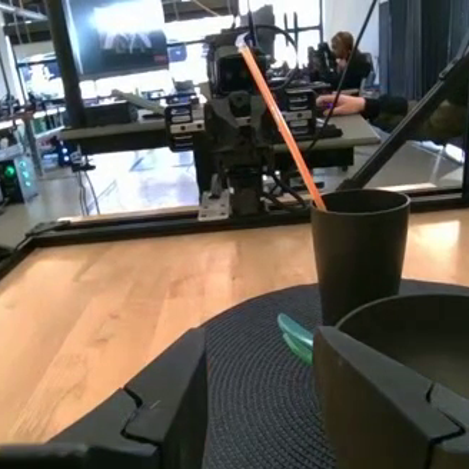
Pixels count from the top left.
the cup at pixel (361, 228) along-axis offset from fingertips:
22.9 centimeters
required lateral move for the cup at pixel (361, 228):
right
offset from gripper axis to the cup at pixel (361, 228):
right by 9.6 centimeters / down by 3.6 centimeters
